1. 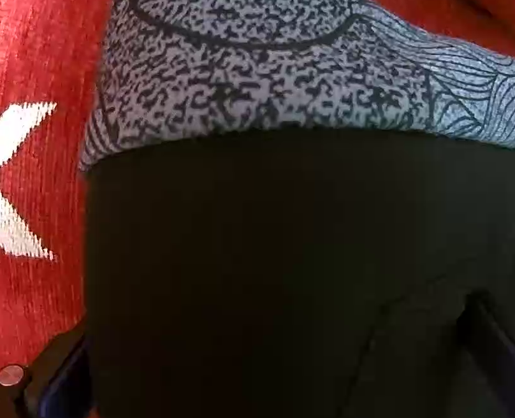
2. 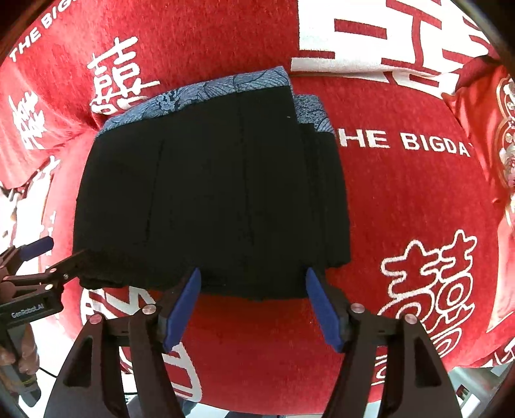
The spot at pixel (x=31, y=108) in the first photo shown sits 11.3 cm from the camera.
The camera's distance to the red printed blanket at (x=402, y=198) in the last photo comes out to 16.3 cm.
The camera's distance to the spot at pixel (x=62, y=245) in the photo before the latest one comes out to 11.8 cm.
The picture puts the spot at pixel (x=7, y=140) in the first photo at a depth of 11.2 cm.
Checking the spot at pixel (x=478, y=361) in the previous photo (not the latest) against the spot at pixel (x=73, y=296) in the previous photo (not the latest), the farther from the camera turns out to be the spot at pixel (x=73, y=296) in the previous photo (not the latest).
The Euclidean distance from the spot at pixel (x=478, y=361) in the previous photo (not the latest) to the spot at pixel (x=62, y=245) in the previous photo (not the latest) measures 13.1 cm.
